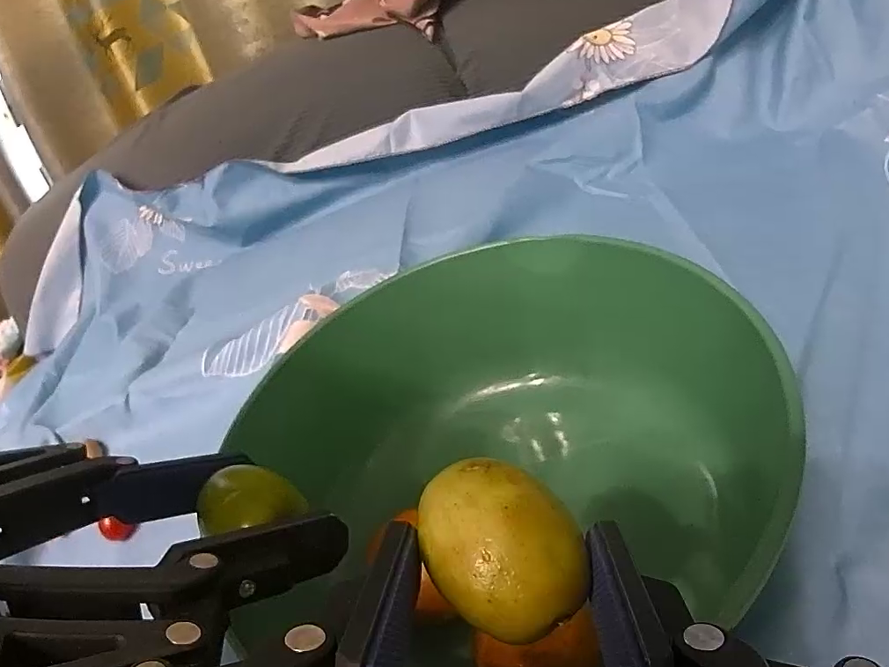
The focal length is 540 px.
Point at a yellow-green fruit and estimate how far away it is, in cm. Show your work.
Location: (499, 544)
Edge pixels: (441, 591), (561, 503)
Span in pixels = √((561 - 441)² + (591 - 503)²) = 149 px
Real span ≈ 3.1 cm
Depth = focal length · real span / span in pixels = 540 · 3.1 / 149 = 11.2 cm
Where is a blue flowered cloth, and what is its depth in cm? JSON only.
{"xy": [837, 151], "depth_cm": 38.8}
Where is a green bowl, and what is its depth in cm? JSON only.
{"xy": [612, 369], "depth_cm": 24.5}
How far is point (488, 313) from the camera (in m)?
0.254
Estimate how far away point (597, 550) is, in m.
0.107
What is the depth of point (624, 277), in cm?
22.0
